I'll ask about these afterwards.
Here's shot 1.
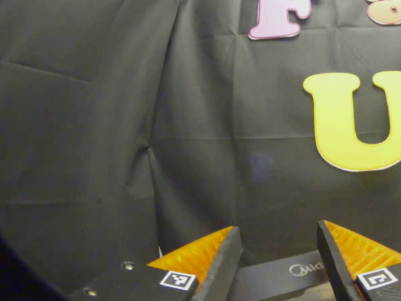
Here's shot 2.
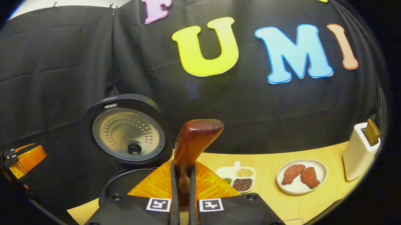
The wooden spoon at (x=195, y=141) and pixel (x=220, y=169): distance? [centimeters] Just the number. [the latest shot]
49.3

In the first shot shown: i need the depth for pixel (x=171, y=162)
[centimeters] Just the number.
72.0

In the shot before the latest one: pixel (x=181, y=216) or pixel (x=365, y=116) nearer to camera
pixel (x=365, y=116)

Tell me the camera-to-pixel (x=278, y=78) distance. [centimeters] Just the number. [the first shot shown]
54.5

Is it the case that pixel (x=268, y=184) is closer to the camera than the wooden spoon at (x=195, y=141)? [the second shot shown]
no

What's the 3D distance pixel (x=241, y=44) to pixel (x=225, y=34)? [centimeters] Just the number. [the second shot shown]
9.8

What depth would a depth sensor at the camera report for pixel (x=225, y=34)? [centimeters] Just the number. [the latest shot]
54.8

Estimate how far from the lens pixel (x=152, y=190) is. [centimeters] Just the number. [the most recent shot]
8.1

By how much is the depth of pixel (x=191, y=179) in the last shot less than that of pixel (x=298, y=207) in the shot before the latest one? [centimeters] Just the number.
42.0

